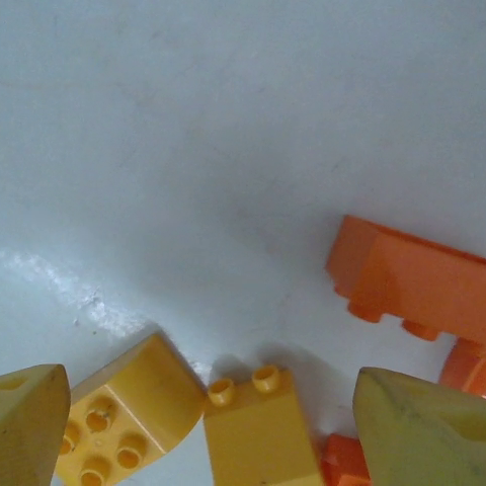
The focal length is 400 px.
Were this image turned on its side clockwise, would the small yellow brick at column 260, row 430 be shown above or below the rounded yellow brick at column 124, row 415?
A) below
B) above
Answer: A) below
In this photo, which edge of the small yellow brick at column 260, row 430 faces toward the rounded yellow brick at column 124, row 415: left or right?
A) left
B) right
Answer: A) left
